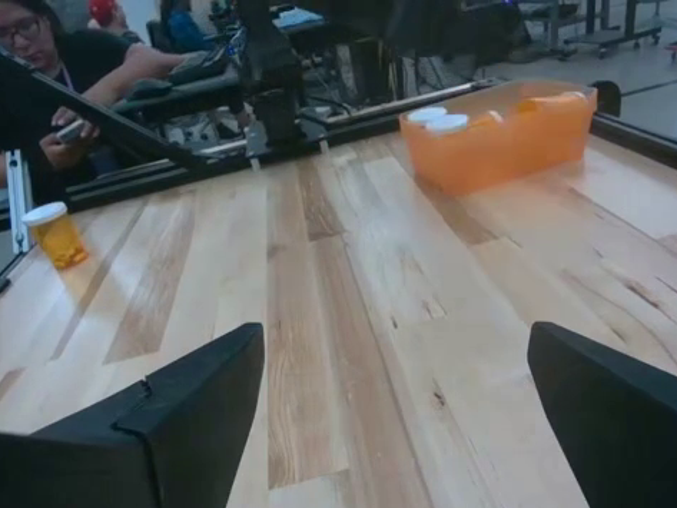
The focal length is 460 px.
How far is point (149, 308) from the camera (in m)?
0.421
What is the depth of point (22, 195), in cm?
62.6
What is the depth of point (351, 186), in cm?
56.9
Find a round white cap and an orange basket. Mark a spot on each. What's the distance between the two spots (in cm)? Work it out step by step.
Round white cap: pixel (424, 115), depth ~ 53.0 cm
Orange basket: pixel (505, 130), depth ~ 47.3 cm
Offset across the image ~ 8.3 cm
Depth offset = 53.0 - 47.3 = 5.7 cm
Straight-line distance = sqrt(offset across the image**2 + depth offset**2) = sqrt(8.3**2 + 5.7**2) = 10.1 cm
